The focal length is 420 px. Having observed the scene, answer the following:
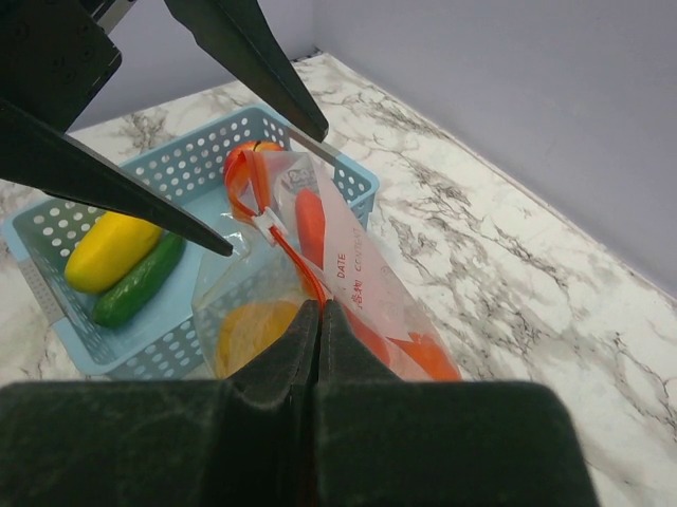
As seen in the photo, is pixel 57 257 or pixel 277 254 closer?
pixel 277 254

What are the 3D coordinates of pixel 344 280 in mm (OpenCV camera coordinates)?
(1, 11, 194)

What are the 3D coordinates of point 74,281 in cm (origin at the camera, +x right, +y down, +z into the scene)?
(-24.2, 2.3, 37.3)

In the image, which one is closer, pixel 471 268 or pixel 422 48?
pixel 471 268

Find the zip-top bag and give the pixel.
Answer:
[254,317]

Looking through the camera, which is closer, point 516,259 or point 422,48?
point 516,259

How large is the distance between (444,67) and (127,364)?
521 mm

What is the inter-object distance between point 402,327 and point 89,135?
599mm

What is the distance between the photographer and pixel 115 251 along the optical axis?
0.39m

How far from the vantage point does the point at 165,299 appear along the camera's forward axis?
0.42m

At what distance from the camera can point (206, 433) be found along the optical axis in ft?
0.11

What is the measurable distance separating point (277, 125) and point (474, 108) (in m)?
0.27

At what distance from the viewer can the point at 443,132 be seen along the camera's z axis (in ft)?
1.99

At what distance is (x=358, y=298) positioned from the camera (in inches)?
7.61

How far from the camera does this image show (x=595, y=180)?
45.2 cm

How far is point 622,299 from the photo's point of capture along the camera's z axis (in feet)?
1.38

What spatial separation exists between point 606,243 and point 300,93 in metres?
0.45

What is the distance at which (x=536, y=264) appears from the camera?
0.45m
